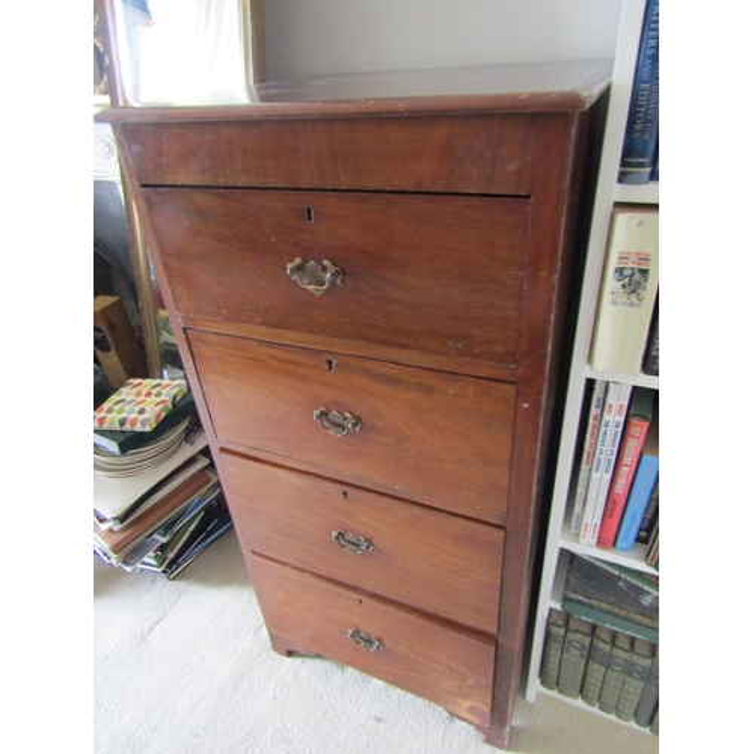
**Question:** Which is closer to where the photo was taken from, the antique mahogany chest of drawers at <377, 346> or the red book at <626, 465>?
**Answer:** The antique mahogany chest of drawers.

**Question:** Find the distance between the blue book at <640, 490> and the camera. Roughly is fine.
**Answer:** 110 cm.

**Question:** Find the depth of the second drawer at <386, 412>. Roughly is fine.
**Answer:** 99 cm.

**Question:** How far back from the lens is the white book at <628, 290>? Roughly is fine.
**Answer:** 92 cm.

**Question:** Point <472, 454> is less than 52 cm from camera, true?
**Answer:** No.

